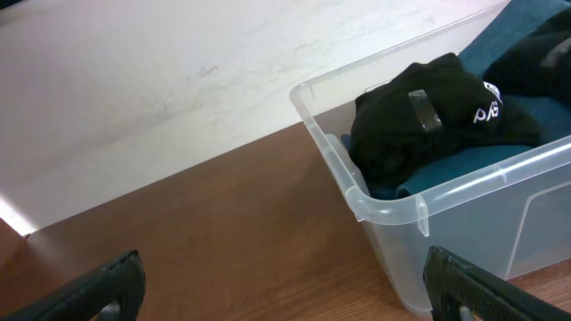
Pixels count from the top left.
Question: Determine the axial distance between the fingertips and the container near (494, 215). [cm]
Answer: 7.0

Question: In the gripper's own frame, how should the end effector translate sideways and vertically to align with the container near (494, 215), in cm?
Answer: right: 12.6, then down: 3.3

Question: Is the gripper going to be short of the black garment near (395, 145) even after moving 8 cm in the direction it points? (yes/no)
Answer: Yes

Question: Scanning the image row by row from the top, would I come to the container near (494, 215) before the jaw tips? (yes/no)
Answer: Yes

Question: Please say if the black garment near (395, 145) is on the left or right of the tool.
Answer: right

